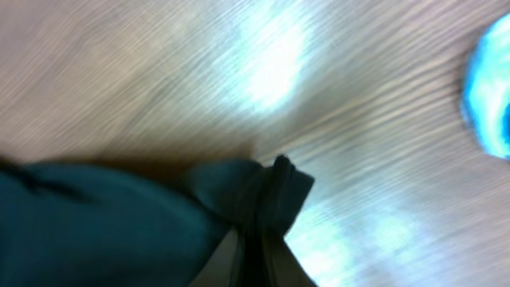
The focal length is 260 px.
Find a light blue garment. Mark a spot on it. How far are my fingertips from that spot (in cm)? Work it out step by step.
Where the fingertips would meet: at (252, 237), depth ≈ 9.5 cm
Light blue garment: at (486, 103), depth ≈ 21.2 cm
Forward = object depth - fingertip depth = 21.2 - 9.5 = 11.7 cm
Right of the fingertips ≈ 19.4 cm
Down from the fingertips ≈ -6.7 cm
Total distance = √(forward² + right² + down²) = √(11.7² + 19.4² + (-6.7)²) = 23.6 cm
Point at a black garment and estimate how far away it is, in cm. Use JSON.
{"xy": [101, 228], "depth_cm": 32.9}
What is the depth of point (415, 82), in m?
0.239
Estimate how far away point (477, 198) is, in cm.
25.4
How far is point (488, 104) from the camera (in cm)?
21.2
